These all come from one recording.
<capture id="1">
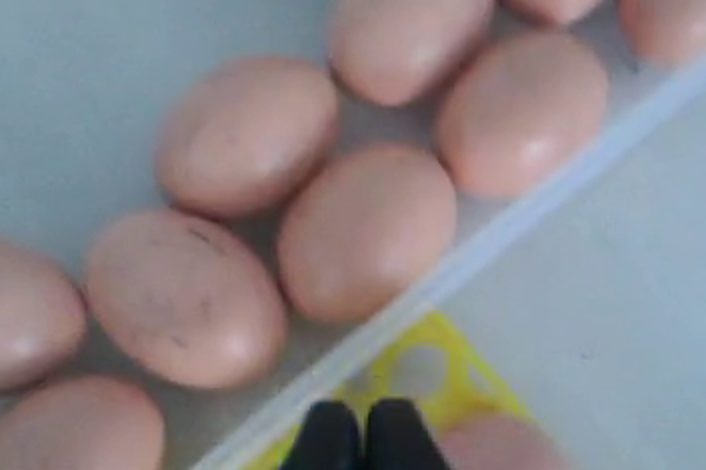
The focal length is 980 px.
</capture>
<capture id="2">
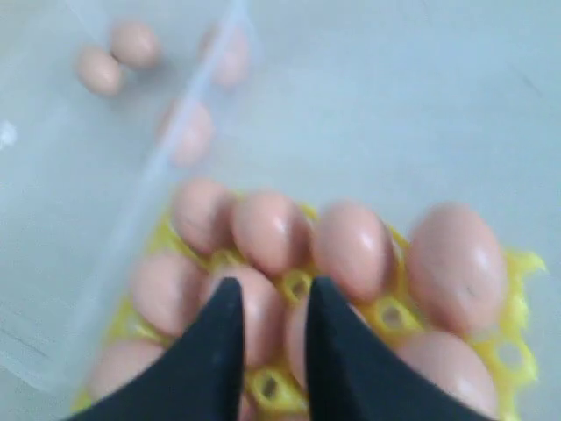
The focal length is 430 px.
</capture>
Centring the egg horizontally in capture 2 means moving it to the left.
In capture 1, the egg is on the left.
